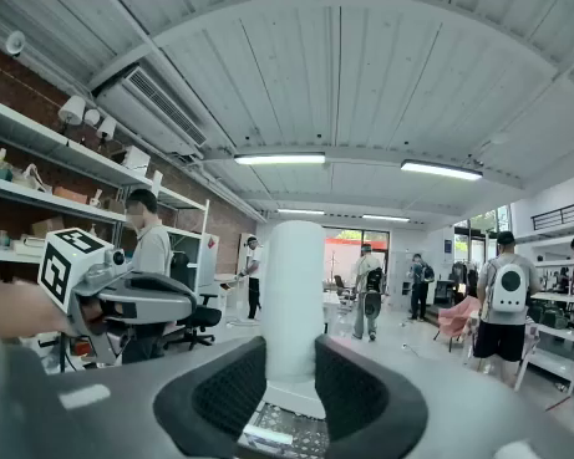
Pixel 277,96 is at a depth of 1.73 m.
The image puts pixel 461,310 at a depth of 2.30 m.
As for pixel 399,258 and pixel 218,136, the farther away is pixel 399,258.
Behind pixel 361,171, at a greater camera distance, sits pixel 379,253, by 1.82 m.
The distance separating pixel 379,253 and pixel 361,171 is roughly 2.75 m.
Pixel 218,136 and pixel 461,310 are 4.76 m apart.
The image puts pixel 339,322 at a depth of 3.61 m.
